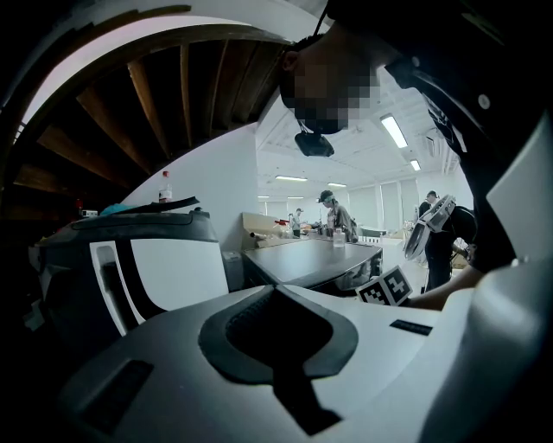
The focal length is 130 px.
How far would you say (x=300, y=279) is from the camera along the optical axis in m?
0.348

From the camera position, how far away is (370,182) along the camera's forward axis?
4325 millimetres

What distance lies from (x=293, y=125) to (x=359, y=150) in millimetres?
1827

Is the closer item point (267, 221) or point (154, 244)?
point (154, 244)

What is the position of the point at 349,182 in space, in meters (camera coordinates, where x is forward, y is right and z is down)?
(4.759, 3.144, -1.606)

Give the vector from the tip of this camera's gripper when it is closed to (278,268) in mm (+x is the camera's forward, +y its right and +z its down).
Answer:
(335, 14, 111)

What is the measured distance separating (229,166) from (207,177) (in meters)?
0.317

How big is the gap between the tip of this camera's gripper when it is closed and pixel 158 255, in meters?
0.308

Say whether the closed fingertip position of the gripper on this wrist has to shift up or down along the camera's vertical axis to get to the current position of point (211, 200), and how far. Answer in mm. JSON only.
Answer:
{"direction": "up", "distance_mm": 319}

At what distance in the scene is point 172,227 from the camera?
0.970 ft

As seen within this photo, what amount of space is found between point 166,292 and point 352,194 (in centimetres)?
635.6

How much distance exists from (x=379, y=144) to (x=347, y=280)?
3.341 m

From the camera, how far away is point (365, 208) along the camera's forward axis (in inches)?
186.69

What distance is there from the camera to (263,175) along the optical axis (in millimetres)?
4257

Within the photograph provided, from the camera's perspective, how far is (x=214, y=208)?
4.937 feet

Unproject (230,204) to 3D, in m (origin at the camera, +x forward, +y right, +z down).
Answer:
(1.605, -0.536, -0.224)

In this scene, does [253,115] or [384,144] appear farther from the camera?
[384,144]

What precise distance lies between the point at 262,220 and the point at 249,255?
113.8cm

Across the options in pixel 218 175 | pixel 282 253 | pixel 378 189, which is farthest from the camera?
pixel 378 189

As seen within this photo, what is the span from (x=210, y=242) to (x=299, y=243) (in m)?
0.612

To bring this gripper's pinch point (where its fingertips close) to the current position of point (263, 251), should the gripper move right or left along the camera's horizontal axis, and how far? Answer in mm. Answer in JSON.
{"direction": "left", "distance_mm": 55}

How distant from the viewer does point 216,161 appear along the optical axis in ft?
4.824

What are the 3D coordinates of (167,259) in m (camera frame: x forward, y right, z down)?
(0.259, -0.254, 0.089)

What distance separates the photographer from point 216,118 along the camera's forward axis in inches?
46.87

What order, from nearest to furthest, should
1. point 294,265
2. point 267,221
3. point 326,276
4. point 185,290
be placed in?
point 185,290 < point 326,276 < point 294,265 < point 267,221

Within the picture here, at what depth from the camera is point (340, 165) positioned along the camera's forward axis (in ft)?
11.633
